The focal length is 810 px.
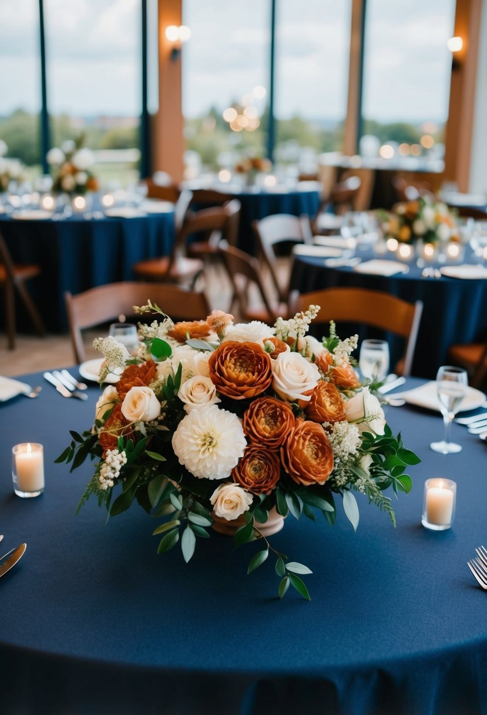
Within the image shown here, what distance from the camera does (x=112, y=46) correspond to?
31.1 ft

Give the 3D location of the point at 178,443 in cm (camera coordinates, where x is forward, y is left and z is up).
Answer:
(125, 10, -13)

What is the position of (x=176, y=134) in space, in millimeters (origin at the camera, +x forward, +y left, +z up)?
(9555, 786, 2611)

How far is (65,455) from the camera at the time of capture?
1.38 metres

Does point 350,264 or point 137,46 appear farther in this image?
point 137,46

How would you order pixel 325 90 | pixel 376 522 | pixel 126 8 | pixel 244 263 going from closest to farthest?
pixel 376 522
pixel 244 263
pixel 126 8
pixel 325 90

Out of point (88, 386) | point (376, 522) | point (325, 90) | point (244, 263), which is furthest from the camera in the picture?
point (325, 90)

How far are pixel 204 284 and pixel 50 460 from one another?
5644 mm

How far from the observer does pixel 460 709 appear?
122 centimetres

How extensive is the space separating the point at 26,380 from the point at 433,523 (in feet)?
4.18

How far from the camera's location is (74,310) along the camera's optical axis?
274cm

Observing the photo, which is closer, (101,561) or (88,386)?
(101,561)

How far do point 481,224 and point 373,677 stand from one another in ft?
14.9

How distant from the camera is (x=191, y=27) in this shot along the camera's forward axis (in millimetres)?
10461

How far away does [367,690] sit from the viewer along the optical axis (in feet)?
3.74

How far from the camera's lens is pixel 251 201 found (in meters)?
8.02

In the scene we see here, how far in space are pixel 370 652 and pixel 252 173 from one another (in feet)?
24.5

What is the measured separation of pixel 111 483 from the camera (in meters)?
1.21

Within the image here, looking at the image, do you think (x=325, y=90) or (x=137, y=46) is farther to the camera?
(x=325, y=90)

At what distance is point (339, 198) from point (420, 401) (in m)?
5.66

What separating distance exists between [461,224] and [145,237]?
2.33 meters

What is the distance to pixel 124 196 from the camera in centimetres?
676

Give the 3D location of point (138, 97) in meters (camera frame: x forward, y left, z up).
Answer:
(9.72, 1.25, 3.10)
